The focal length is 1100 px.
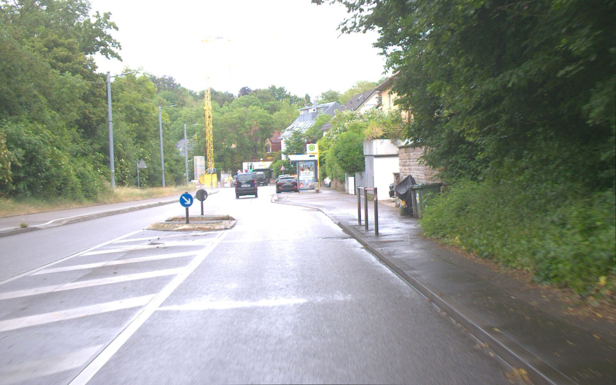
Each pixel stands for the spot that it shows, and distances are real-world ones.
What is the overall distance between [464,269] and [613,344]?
7.17 meters

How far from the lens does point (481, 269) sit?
15.7m

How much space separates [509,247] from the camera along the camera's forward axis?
612 inches

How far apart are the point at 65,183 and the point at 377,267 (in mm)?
41102

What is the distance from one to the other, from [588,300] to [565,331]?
1.82 m

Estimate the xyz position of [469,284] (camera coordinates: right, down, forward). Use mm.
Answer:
(2067, 1196, 13884)

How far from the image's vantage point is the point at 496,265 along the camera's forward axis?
1592cm

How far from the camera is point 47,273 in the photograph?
17.3m

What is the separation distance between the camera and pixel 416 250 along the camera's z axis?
65.0 feet

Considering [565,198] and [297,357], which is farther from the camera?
[565,198]

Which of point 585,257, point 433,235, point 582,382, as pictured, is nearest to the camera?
point 582,382

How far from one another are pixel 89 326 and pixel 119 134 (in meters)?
64.5

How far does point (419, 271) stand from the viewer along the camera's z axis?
15854 mm

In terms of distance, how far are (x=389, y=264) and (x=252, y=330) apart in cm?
773

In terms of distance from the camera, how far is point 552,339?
9.30 metres

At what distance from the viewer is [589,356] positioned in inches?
334

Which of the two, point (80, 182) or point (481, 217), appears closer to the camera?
point (481, 217)

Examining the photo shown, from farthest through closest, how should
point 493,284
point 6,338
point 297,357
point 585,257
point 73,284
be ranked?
point 73,284 > point 493,284 > point 585,257 > point 6,338 > point 297,357

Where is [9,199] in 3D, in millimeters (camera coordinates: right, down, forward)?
(-11823, 417, 43847)

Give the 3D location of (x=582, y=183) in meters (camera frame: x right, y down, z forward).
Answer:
(3.92, -0.07, 15.60)

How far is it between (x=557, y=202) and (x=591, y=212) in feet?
11.5

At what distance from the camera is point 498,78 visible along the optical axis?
1645 cm

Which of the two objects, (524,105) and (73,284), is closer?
(73,284)
